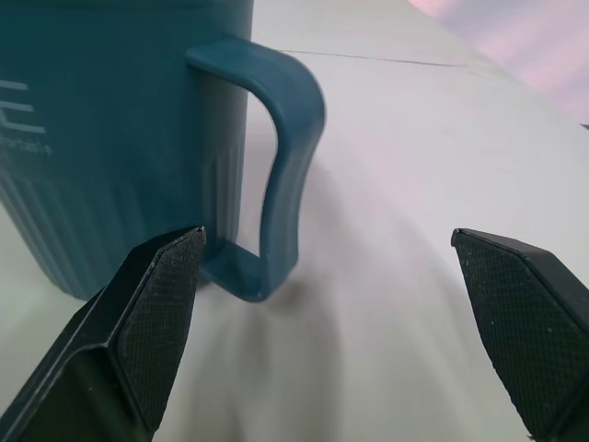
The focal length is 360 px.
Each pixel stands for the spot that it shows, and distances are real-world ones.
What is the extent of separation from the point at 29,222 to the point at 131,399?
0.07 meters

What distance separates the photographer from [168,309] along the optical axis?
74mm

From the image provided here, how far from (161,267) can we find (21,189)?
48mm

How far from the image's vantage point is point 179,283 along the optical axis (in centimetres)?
8.0

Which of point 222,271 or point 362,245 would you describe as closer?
point 222,271

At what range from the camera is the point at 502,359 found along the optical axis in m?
0.08

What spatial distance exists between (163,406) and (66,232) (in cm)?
5.7

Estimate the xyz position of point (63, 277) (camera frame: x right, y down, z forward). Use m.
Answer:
(-0.074, 0.019, 0.118)

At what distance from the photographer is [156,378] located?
0.07 m

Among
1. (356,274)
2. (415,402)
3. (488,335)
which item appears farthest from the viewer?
(356,274)

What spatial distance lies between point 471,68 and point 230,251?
0.37m

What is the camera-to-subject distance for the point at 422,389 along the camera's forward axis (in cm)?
11.9

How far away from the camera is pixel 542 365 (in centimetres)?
6.6

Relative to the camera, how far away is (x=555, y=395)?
0.06 meters

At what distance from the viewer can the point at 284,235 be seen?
103 millimetres

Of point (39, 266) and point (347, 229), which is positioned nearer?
point (39, 266)

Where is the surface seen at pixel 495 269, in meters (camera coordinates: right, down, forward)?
(0.046, 0.011, 0.080)

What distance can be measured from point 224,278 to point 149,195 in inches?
1.61

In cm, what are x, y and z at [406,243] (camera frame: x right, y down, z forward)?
(5.5, 1.1, 17.0)

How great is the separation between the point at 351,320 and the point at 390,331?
1.5 cm

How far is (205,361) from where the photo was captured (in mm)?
117

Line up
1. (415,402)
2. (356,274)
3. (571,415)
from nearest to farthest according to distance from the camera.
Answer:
(571,415)
(415,402)
(356,274)
